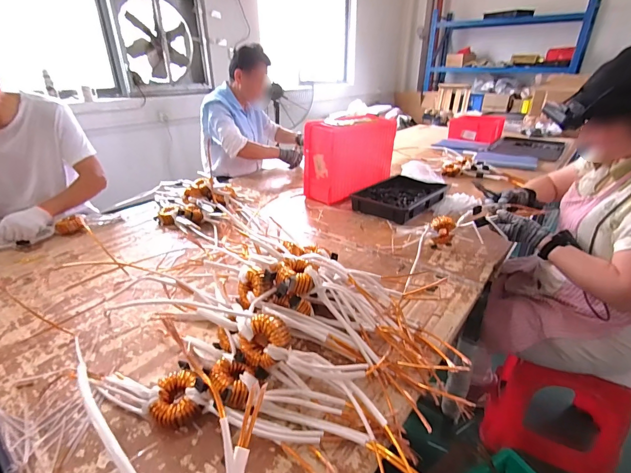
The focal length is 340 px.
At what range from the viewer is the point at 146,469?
0.45m

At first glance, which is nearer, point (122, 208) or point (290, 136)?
point (122, 208)

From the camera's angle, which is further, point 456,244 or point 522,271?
point 522,271

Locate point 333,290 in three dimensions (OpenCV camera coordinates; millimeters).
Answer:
(35, 105, 666)

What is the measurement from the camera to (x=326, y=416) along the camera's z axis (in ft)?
1.69

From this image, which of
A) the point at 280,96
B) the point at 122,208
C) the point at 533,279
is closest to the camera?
the point at 533,279

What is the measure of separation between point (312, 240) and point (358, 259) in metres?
0.17

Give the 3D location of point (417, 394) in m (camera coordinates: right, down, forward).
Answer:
(0.166, 0.257, 0.553)

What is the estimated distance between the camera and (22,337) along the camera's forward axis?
2.202ft

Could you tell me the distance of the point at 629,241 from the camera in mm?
745

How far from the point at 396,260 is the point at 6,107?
1.25 meters

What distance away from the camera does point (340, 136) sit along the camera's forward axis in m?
1.19

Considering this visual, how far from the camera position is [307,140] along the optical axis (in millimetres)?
1252

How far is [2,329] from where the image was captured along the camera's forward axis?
694 millimetres

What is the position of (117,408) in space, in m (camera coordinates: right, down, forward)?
(-0.309, 0.269, 0.531)

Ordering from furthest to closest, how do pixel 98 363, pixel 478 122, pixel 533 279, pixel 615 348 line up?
pixel 478 122, pixel 533 279, pixel 615 348, pixel 98 363

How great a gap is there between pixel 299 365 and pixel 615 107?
31.84 inches

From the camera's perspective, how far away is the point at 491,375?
120.7 cm

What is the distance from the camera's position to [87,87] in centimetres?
233.3

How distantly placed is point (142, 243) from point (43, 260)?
9.86 inches

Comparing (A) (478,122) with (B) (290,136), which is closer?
(B) (290,136)

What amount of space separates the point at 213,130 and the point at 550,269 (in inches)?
54.14

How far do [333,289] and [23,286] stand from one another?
2.501 ft
